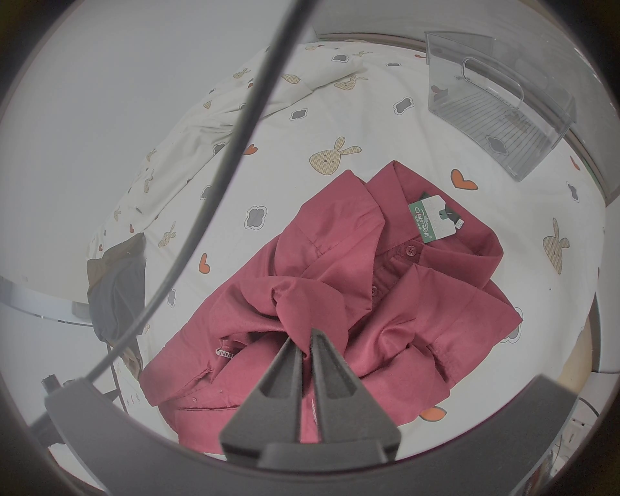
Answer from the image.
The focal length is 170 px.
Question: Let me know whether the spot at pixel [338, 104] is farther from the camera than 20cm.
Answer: yes

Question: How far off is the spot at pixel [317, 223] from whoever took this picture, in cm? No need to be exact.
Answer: Maybe 18cm.

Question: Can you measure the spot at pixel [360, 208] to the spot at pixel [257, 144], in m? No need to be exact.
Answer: approx 0.31m

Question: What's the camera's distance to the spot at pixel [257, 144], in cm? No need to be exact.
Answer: It's 34cm away.

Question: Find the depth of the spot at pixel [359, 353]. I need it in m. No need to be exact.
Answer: Roughly 0.13m.

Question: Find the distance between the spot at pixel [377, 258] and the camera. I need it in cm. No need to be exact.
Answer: 18cm, roughly.

